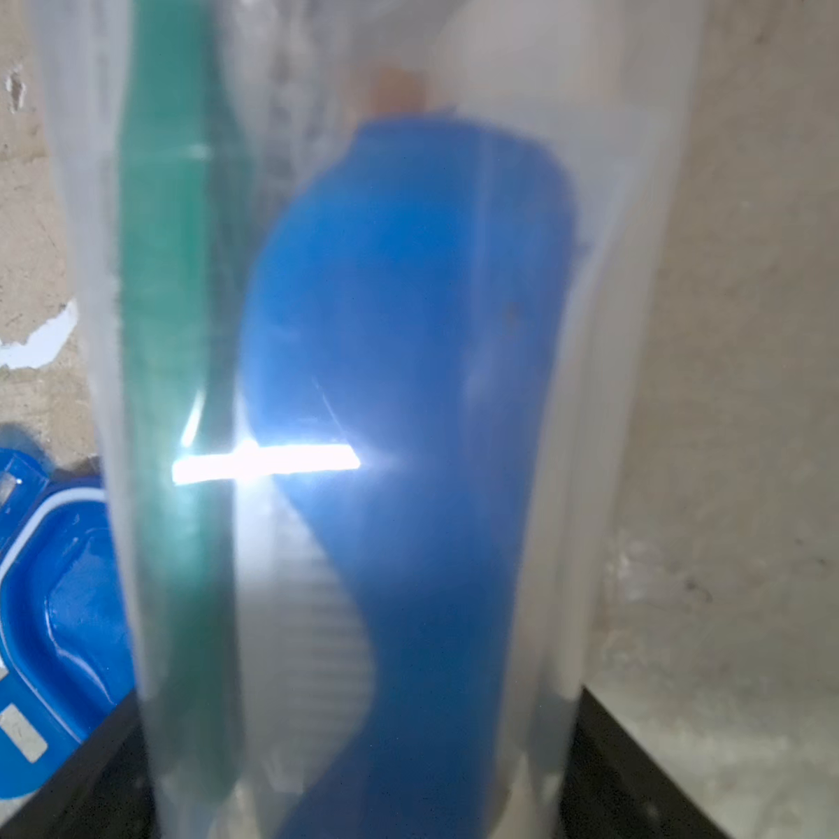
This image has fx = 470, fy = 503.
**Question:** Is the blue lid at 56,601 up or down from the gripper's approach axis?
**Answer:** down

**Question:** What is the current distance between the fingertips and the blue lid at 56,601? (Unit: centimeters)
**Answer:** 11.0 cm

